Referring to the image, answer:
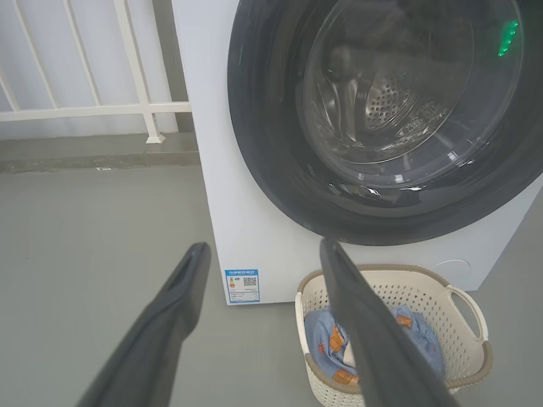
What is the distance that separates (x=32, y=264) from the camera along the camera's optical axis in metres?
0.690

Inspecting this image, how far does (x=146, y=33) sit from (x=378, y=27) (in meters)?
0.808

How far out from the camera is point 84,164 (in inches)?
40.20

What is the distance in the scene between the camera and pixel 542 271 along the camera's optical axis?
2.260 feet

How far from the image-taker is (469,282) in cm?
60.4

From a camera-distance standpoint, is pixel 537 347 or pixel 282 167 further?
pixel 537 347

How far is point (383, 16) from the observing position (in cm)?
34.6

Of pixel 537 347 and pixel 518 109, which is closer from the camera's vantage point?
pixel 518 109

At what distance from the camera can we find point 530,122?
36.5cm

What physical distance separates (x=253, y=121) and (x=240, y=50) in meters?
0.084

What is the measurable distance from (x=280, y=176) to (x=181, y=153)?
70.2 cm

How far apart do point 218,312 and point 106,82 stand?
0.876m

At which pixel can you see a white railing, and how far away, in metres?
(57,111), 0.974 metres

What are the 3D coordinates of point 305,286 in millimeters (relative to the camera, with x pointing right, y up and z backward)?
(61, -150, -507)

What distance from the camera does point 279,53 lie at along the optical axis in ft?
1.060

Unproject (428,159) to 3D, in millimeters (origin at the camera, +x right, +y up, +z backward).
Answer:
(254, 71, -450)

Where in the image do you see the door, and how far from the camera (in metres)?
(273, 142), 0.375 metres

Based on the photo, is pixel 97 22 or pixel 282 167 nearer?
pixel 282 167

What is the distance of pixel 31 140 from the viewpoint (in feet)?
3.482
